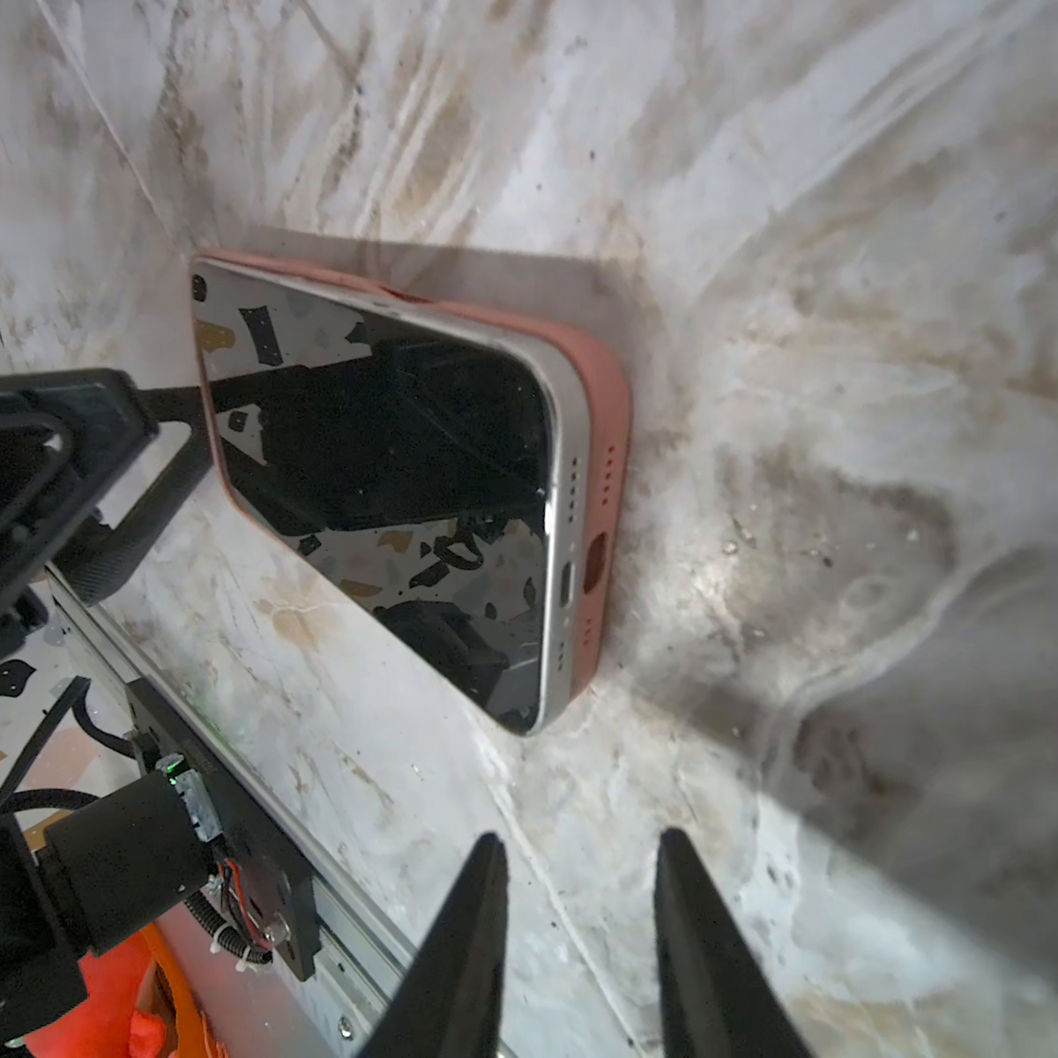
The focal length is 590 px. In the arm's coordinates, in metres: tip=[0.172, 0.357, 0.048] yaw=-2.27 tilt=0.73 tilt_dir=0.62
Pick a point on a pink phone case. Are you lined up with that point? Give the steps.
Pink phone case: pixel (600, 438)
Going straight down, the gripper lands at: (676, 764)
Offset right in the image ≈ -0.010 m
Offset up in the image ≈ 0.061 m
Image right, in the arm's axes = (cos(yaw), sin(yaw)) = (cos(-2.27), sin(-2.27)) = (-0.644, -0.765)
Image up, in the arm's axes = (-sin(yaw), cos(yaw)) = (0.765, -0.644)
Move = offset right × image right + offset up × image up = -0.010 × (-0.644, -0.765) + 0.061 × (0.765, -0.644) = (0.053, -0.032) m
Target = tip + move = (0.172, 0.357) + (0.053, -0.032) = (0.225, 0.325) m
Distance to move = √(0.053² + (-0.032)²) = 0.062 m
Lined up (within 0.02 m)? 0.062 ≥ 0.02, so no
